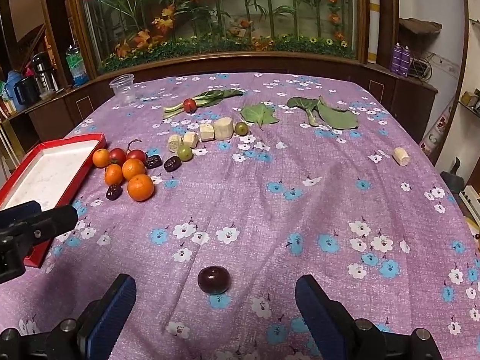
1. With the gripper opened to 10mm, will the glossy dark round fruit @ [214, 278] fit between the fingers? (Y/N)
N
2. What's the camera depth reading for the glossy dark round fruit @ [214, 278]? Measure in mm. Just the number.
198
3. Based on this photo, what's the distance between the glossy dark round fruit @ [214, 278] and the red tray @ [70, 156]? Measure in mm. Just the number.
420
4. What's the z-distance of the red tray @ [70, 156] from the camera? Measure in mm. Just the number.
421
